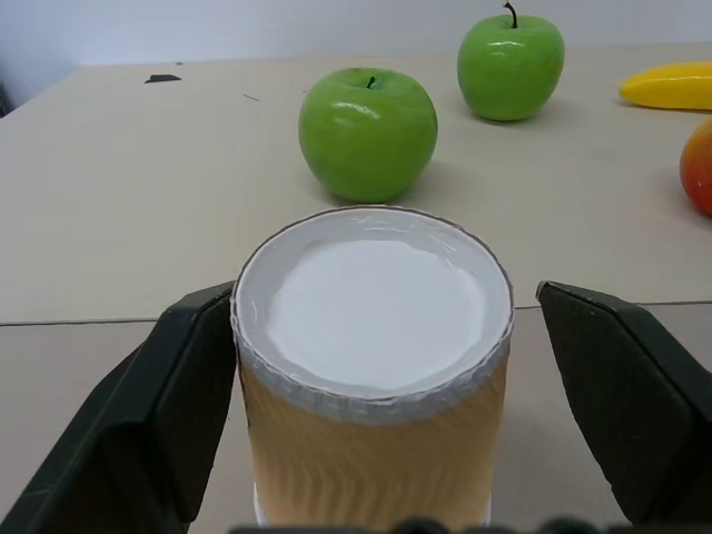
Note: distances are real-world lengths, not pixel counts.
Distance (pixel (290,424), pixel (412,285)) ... 3 centimeters
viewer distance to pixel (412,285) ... 9 centimeters
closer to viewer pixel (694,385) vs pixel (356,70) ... pixel (694,385)
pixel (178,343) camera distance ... 7 centimeters
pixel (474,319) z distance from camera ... 8 centimeters
